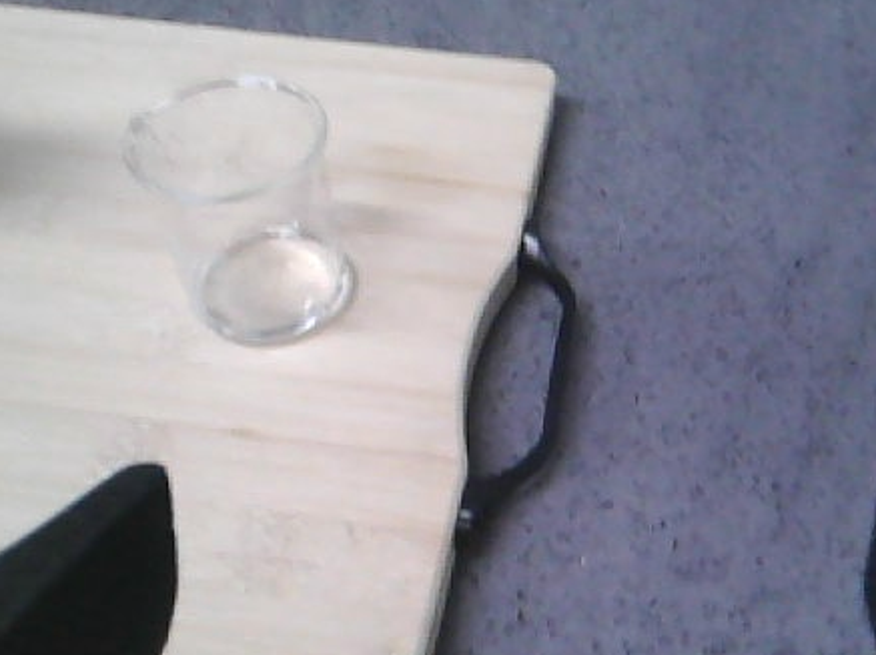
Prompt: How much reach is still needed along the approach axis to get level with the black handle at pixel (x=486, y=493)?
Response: around 116 mm

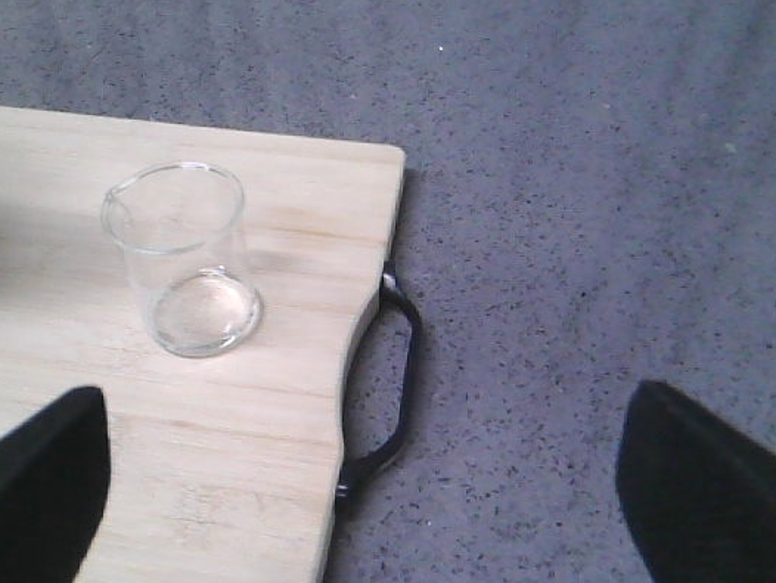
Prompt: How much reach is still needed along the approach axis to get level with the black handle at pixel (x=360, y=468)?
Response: around 110 mm

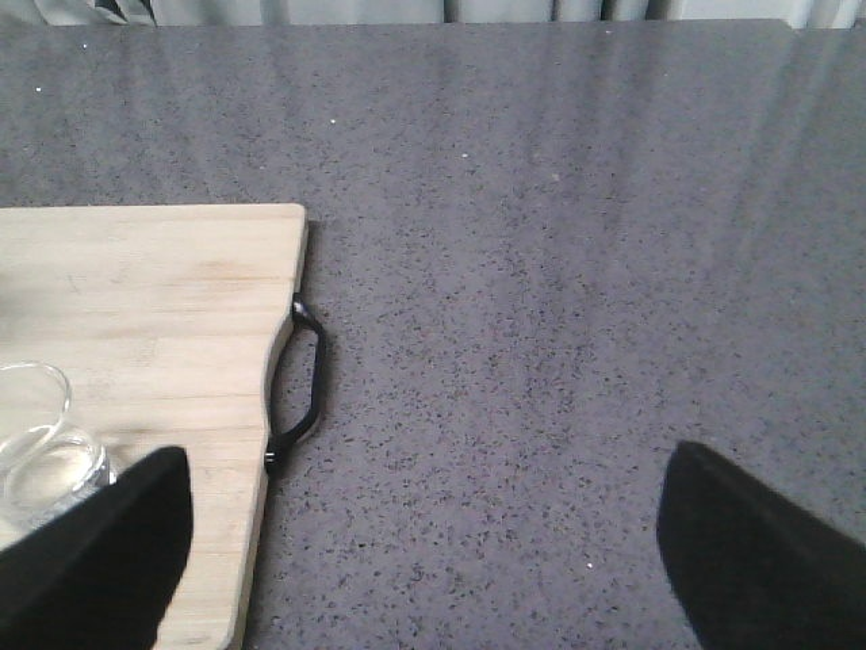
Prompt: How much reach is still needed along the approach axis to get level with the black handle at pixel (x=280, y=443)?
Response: around 175 mm

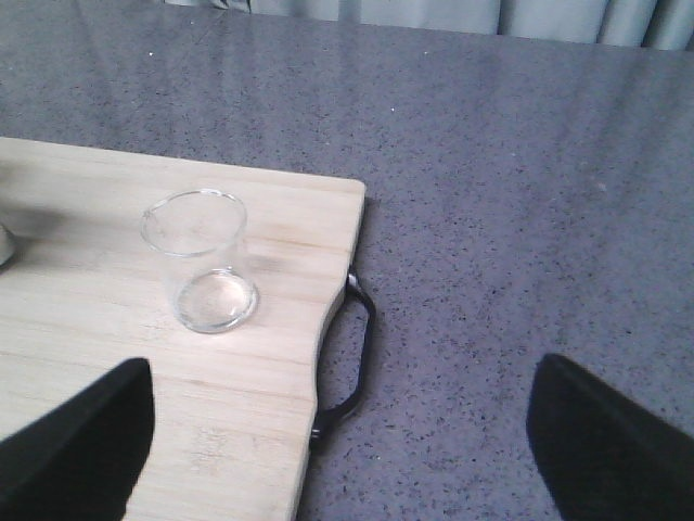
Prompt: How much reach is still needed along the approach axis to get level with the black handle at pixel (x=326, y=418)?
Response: around 110 mm

